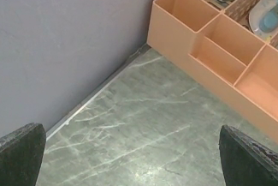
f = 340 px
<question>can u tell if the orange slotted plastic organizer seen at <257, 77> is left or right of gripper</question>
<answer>Right</answer>
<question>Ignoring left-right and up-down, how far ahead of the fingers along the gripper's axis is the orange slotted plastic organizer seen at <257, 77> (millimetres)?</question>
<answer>About 263 millimetres</answer>
